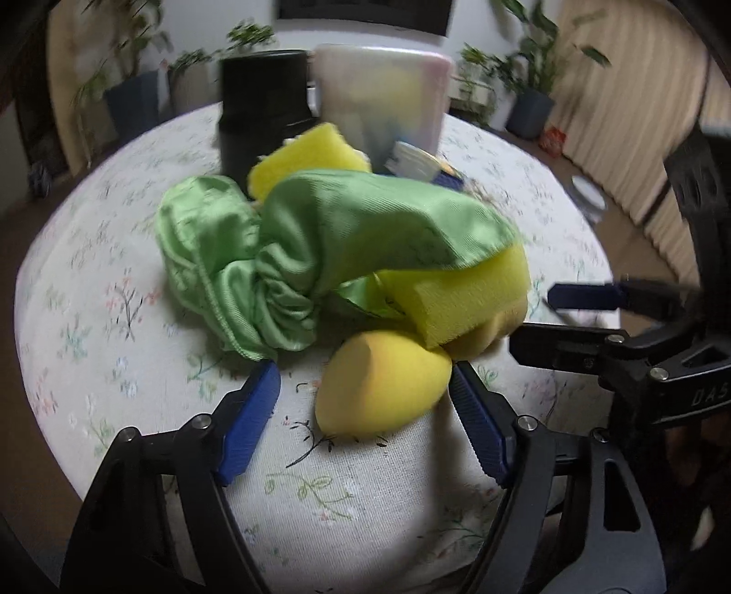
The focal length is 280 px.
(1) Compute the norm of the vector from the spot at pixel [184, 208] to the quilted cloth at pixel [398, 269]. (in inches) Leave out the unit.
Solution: Can't see any quilted cloth.
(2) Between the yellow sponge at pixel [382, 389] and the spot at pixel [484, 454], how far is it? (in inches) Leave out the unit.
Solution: 1.5
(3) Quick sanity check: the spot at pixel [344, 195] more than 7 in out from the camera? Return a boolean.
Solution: False
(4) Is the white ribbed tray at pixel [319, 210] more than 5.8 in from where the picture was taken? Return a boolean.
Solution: Not in this picture.
